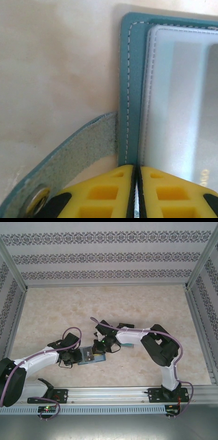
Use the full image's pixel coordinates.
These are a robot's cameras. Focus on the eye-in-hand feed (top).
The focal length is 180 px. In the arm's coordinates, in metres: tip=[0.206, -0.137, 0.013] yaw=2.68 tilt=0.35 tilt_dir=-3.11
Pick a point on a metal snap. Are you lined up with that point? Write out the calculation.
Metal snap: at (37, 200)
Going straight down, the gripper lands at: (135, 170)
Offset right in the picture ≈ -0.041 m
Offset up in the picture ≈ 0.017 m (measured parallel to the ground, though from here the point appears below the landing spot)
Picture right, in the arm's axes = (cos(yaw), sin(yaw)) = (cos(2.68), sin(2.68)) = (-0.895, 0.445)
Picture up, in the arm's axes = (-sin(yaw), cos(yaw)) = (-0.445, -0.895)
Move = offset right × picture right + offset up × picture up = -0.041 × (-0.895, 0.445) + 0.017 × (-0.445, -0.895) = (0.029, -0.033) m
New position = tip + move = (0.206, -0.137) + (0.029, -0.033) = (0.235, -0.170) m
Length of the move = √(0.029² + (-0.033)²) = 0.044 m
Lined up (within 0.02 m)? 0.044 ≥ 0.02, so no
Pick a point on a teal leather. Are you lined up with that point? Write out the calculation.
Teal leather: at (129, 87)
Going straight down, the gripper lands at: (135, 170)
Offset right in the picture ≈ -0.005 m
Offset up in the picture ≈ 0.047 m
Picture right, in the arm's axes = (cos(yaw), sin(yaw)) = (cos(2.68), sin(2.68)) = (-0.895, 0.445)
Picture up, in the arm's axes = (-sin(yaw), cos(yaw)) = (-0.445, -0.895)
Move = offset right × picture right + offset up × picture up = -0.005 × (-0.895, 0.445) + 0.047 × (-0.445, -0.895) = (-0.016, -0.044) m
New position = tip + move = (0.206, -0.137) + (-0.016, -0.044) = (0.190, -0.181) m
Length of the move = √((-0.016)² + (-0.044)²) = 0.047 m
Lined up (within 0.02 m)? 0.047 ≥ 0.02, so no
